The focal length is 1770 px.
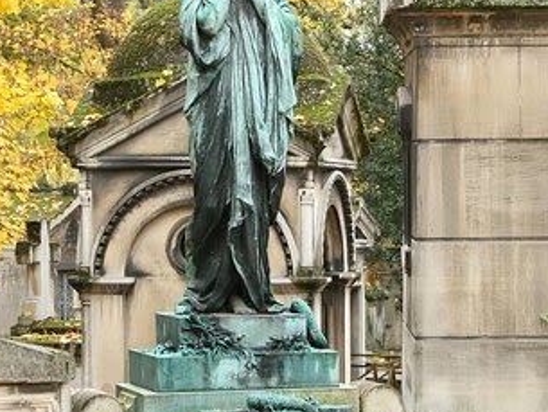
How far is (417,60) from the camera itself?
12143mm

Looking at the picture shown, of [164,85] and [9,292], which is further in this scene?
[9,292]

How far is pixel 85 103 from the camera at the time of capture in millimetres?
16244

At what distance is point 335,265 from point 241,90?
7.80 m

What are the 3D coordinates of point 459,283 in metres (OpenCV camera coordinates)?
(1.27, 0.53, 12.17)

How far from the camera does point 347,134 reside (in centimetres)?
1675

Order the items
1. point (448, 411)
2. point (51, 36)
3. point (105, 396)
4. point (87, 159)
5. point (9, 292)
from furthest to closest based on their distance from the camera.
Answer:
point (9, 292), point (51, 36), point (87, 159), point (448, 411), point (105, 396)

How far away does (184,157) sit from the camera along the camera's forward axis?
1537cm

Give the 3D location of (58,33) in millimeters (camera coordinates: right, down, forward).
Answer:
(-3810, -3045, 31104)

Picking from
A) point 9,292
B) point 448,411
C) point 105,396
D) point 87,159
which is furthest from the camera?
point 9,292

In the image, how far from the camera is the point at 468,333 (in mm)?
12161

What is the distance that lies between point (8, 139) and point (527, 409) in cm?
1852

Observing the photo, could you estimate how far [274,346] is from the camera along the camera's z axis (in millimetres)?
8918

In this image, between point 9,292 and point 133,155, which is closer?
point 133,155

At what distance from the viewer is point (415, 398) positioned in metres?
12.2

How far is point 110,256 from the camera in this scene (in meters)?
15.2

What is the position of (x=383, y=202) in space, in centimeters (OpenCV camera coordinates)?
(197, -7, 3170)

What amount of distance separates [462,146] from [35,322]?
11741 mm

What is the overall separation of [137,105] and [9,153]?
14645 millimetres

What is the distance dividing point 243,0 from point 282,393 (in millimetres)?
2015

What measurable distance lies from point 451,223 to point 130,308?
13.2 ft

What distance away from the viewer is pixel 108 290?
1520cm

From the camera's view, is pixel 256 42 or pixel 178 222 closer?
pixel 256 42
